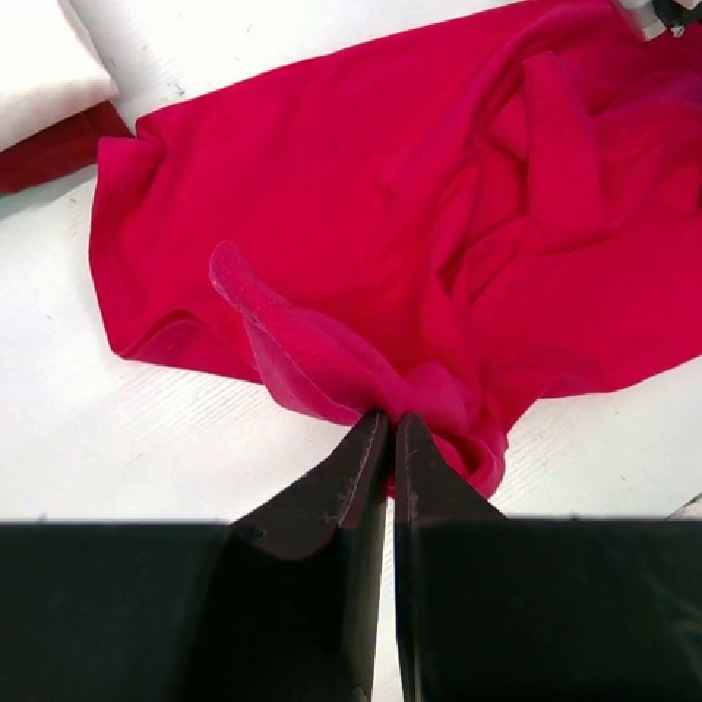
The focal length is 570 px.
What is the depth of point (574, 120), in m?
0.340
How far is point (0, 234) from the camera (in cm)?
35.0
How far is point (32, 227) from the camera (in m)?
0.352
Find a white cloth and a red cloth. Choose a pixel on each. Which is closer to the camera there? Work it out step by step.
White cloth: at (29, 69), depth ≈ 27.7 cm
Red cloth: at (455, 223), depth ≈ 37.0 cm
Compare the depths: 27.7 < 37.0
Closer to the camera: white cloth
